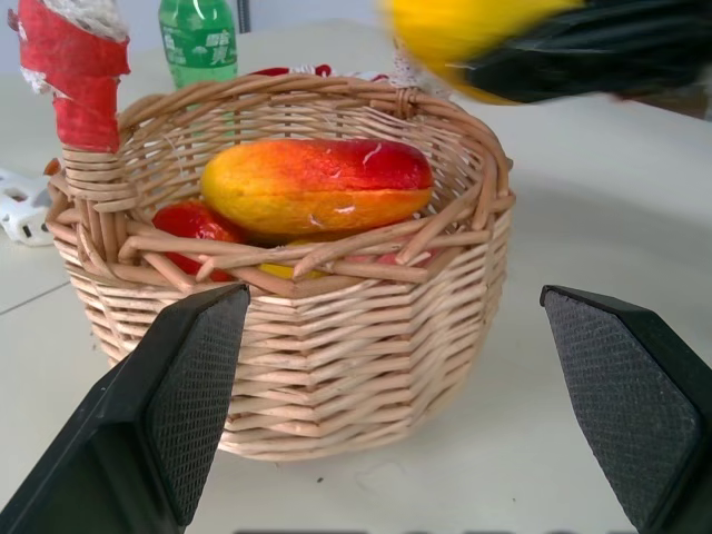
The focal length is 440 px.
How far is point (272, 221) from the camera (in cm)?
20.9
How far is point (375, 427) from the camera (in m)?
0.180
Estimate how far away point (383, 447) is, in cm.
19.0
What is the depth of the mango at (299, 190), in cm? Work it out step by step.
True size ≈ 11.2 cm
Endpoints: (201, 190), (431, 190)
Size in pixels = 431 - 201 = 230 px
Distance from the camera = focal length * true size / size in pixels = 440 * 11.2 / 230 = 21.4 cm
